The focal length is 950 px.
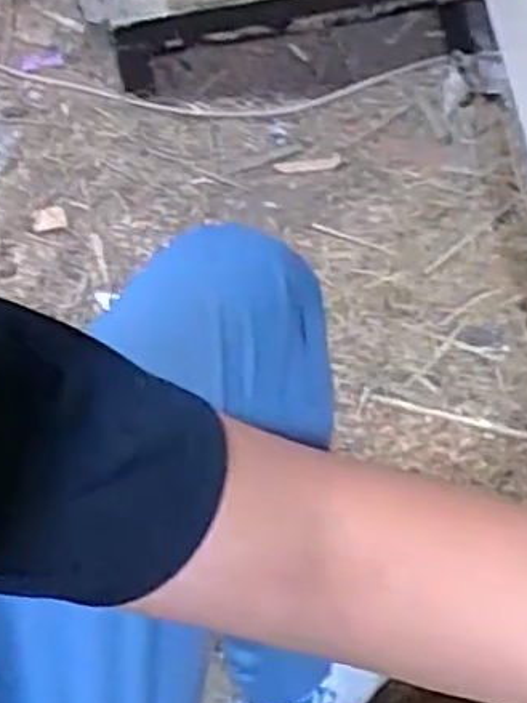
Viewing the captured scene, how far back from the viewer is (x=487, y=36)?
1.398 m

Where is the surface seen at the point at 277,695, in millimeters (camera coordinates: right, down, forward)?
(12, 298, 805)

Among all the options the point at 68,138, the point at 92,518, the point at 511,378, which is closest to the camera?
the point at 92,518

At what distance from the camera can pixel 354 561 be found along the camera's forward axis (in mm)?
349

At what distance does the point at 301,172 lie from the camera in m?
1.357

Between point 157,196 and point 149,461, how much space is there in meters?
1.018

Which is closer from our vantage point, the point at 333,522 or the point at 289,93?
the point at 333,522

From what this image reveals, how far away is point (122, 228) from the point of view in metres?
1.305

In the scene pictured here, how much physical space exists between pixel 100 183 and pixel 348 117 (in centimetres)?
37.0

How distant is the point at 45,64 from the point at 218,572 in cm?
121.4

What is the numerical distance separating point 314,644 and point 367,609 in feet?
0.106

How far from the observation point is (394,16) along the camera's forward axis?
1.483m

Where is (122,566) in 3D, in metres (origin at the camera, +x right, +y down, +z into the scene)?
(-0.050, 0.076, 0.333)

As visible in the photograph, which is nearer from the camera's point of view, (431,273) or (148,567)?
(148,567)

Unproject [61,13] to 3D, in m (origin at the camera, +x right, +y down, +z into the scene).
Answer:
(-0.297, -0.496, 1.453)

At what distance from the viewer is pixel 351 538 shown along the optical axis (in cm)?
35.1

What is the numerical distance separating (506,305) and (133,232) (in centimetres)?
50.3

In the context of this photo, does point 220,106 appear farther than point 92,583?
Yes

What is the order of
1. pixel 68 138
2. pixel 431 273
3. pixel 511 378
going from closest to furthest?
pixel 511 378
pixel 431 273
pixel 68 138

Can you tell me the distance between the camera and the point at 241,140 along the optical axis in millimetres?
1381

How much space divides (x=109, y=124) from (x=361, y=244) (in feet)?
1.291

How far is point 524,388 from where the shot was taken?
1.080 m

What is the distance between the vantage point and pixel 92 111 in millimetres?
1363
